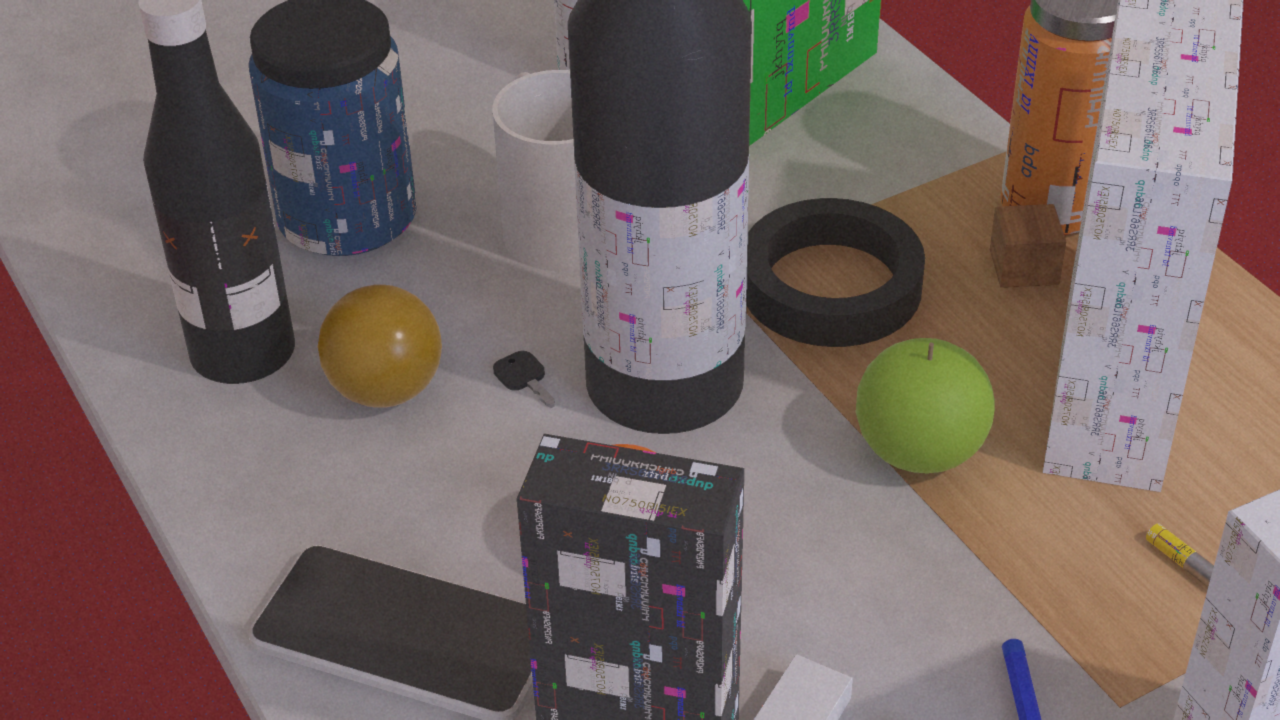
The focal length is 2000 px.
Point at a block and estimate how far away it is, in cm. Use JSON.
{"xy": [1027, 245], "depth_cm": 113.7}
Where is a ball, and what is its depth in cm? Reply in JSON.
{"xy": [379, 346], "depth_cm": 105.1}
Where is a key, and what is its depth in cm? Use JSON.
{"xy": [523, 374], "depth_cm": 110.9}
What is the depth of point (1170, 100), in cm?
94.5
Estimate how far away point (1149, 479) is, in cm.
103.3
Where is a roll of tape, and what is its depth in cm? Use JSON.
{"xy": [827, 312], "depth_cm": 111.0}
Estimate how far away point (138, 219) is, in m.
1.22
